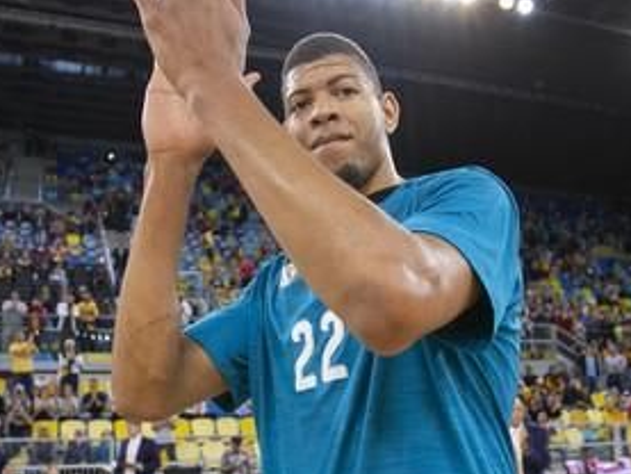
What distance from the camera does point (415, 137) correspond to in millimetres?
26236

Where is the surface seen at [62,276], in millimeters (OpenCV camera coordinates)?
(-5763, 956, 17805)

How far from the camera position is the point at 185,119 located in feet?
3.81

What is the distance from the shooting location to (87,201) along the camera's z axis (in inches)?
912

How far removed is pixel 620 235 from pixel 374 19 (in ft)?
50.6

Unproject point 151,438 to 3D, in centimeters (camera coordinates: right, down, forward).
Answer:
(-217, 269, 1012)

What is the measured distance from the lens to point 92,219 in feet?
72.6

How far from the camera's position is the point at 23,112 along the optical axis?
80.3 feet

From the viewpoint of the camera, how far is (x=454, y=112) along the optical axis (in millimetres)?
24803

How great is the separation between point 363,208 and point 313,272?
3.5 inches

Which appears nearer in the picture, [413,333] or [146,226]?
[413,333]

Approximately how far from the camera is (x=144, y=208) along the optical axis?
118cm

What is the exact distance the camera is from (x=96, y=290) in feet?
57.7

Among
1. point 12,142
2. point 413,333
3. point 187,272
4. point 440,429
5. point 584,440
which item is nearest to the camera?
point 413,333

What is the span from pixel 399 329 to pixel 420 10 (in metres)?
18.7

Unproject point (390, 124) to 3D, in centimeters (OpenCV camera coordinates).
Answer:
(15, -22, 152)

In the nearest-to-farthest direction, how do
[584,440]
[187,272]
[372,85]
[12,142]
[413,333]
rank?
[413,333] < [372,85] < [584,440] < [187,272] < [12,142]

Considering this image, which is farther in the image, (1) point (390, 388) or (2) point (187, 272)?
(2) point (187, 272)

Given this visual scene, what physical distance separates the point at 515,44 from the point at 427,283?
20740 millimetres

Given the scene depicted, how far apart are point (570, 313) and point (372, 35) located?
369 inches

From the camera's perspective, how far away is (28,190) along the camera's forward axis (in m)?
23.5

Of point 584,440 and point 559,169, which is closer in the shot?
point 584,440

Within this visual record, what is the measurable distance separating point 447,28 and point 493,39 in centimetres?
138
